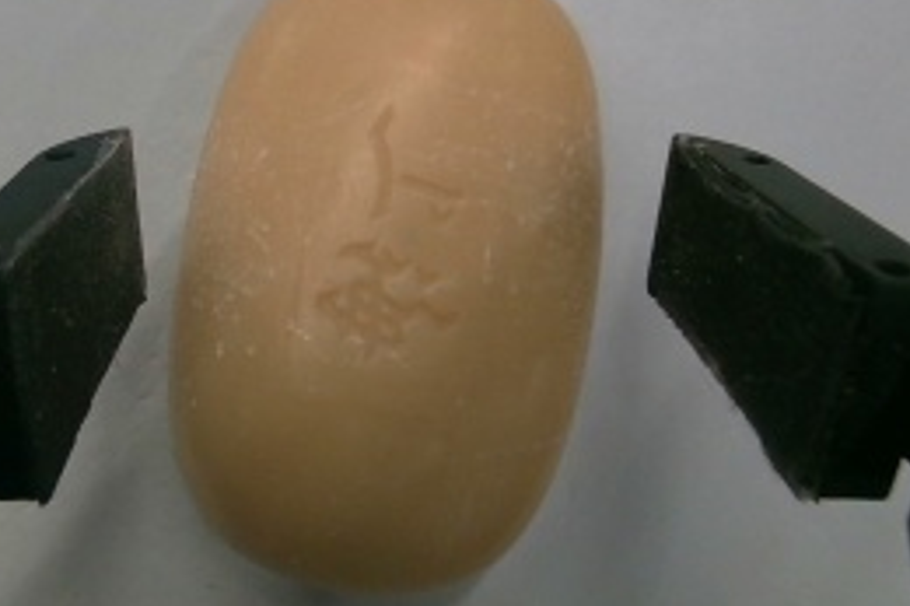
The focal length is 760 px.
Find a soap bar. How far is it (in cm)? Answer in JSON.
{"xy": [390, 260], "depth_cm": 8.9}
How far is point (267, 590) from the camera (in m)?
0.116
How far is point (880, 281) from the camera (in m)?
0.068
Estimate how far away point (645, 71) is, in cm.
13.4
